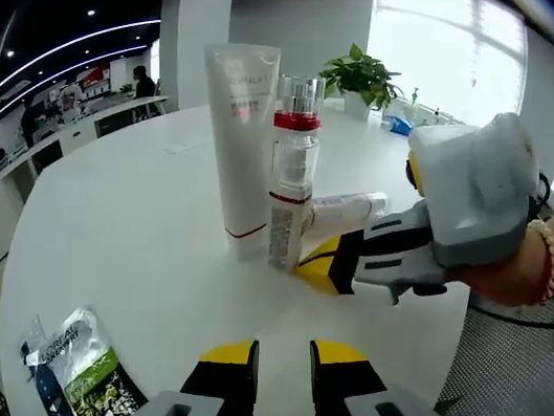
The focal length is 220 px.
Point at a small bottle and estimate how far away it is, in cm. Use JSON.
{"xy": [302, 94], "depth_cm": 15.5}
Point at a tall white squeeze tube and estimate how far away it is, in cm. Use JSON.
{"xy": [241, 70], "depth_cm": 10.8}
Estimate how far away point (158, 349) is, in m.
0.14
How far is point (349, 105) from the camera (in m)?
0.89
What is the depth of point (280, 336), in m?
0.16
